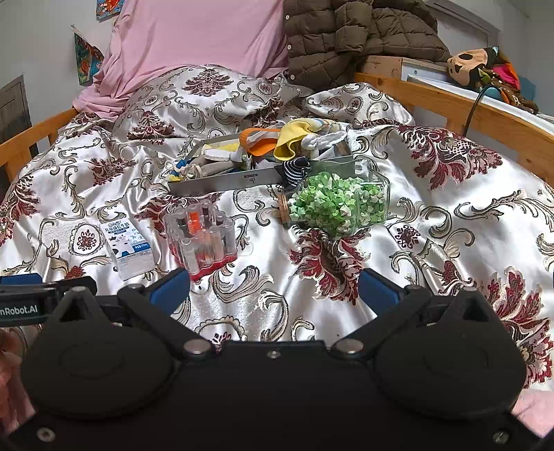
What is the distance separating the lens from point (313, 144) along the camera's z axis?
40.3 cm

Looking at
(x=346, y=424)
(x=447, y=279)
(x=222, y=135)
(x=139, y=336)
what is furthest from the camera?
(x=222, y=135)

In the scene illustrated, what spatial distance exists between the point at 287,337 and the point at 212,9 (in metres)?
1.287

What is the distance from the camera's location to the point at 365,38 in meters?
0.633

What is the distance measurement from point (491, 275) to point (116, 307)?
29.7 centimetres

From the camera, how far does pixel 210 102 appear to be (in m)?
0.734

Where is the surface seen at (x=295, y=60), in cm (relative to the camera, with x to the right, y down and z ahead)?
(6.2, -53.1, 79.2)

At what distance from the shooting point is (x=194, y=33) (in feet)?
3.002

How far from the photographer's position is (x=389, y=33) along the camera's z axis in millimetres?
649

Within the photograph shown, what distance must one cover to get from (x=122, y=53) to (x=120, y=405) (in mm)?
1285

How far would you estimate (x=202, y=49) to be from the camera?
0.958 m

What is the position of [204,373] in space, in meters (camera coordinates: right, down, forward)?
(-0.017, 0.037, 0.048)

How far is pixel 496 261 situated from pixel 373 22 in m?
0.836

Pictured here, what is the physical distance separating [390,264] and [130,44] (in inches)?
50.08

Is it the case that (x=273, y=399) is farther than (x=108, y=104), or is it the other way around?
(x=108, y=104)

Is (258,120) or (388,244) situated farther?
(258,120)

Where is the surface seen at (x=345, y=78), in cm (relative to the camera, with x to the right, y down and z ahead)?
(21.7, -42.5, 72.5)

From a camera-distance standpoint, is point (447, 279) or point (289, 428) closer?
point (289, 428)

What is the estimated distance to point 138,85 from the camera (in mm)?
853

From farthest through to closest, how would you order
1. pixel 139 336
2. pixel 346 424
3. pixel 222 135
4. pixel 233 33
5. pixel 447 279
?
pixel 233 33, pixel 222 135, pixel 447 279, pixel 139 336, pixel 346 424

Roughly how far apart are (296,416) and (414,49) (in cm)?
92.7

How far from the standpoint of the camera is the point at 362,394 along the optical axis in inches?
1.63

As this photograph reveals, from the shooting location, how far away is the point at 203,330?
0.811 ft
